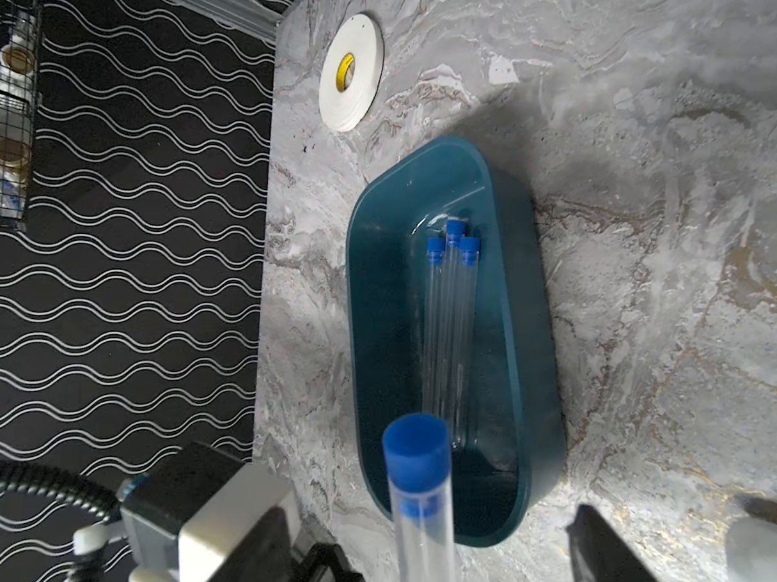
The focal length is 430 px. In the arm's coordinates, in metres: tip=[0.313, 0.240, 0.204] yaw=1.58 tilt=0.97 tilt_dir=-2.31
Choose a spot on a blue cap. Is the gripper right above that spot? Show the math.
Blue cap: pixel (419, 436)
Where the gripper would land: (453, 526)
Error right in the picture ≈ -0.003 m
Error up in the picture ≈ 0.019 m
Picture right, in the arm's axes = (cos(yaw), sin(yaw)) = (cos(1.58), sin(1.58)) = (-0.009, 1.000)
Picture up, in the arm's axes = (-sin(yaw), cos(yaw)) = (-1.000, -0.009)
Move = error right · picture right + error up · picture up = -0.003 · (-0.009, 1.000) + 0.019 · (-1.000, -0.009) = (-0.019, -0.003) m
Target = tip + move = (0.313, 0.240) + (-0.019, -0.003) = (0.294, 0.237) m
Length of the move = √((-0.019)² + (-0.003)²) = 0.019 m
Lined up (within 0.02 m)? 0.019 < 0.02, so yes
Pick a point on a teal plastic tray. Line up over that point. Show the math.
Teal plastic tray: pixel (444, 183)
Where the gripper would land: (453, 526)
Error right in the picture ≈ -0.163 m
Error up in the picture ≈ 0.162 m
Picture right, in the arm's axes = (cos(yaw), sin(yaw)) = (cos(1.58), sin(1.58)) = (-0.009, 1.000)
Picture up, in the arm's axes = (-sin(yaw), cos(yaw)) = (-1.000, -0.009)
Move = error right · picture right + error up · picture up = -0.163 · (-0.009, 1.000) + 0.162 · (-1.000, -0.009) = (-0.161, -0.164) m
Target = tip + move = (0.313, 0.240) + (-0.161, -0.164) = (0.152, 0.076) m
Length of the move = √((-0.161)² + (-0.164)²) = 0.230 m
Already lined up (within 0.02 m)? 0.230 ≥ 0.02, so no
